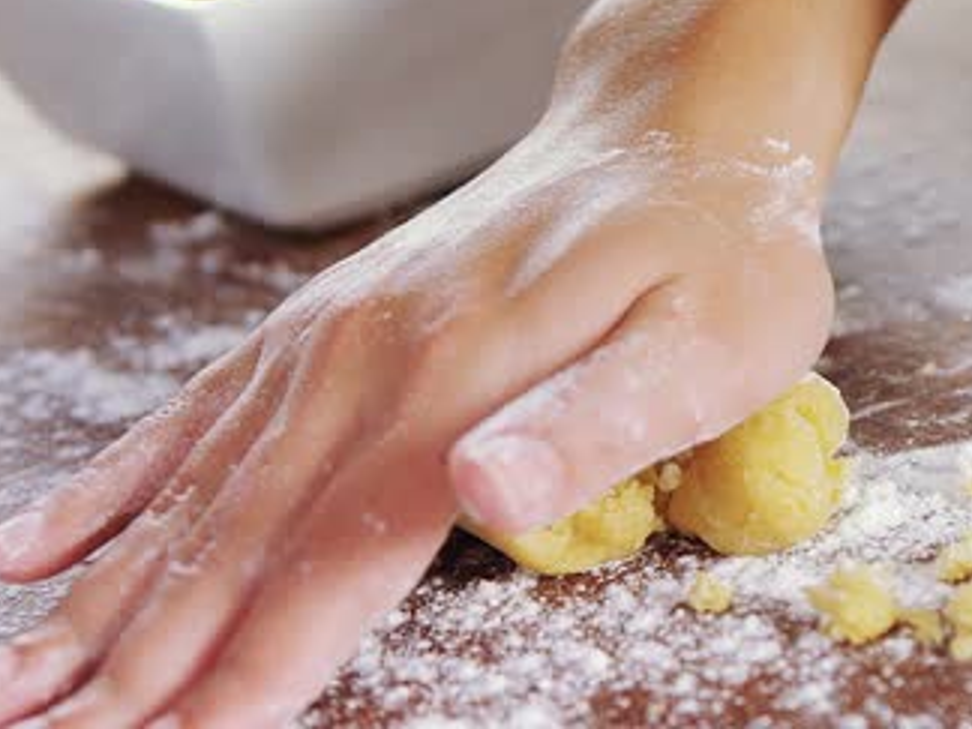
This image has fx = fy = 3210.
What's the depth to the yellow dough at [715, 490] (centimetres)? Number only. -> 54.8
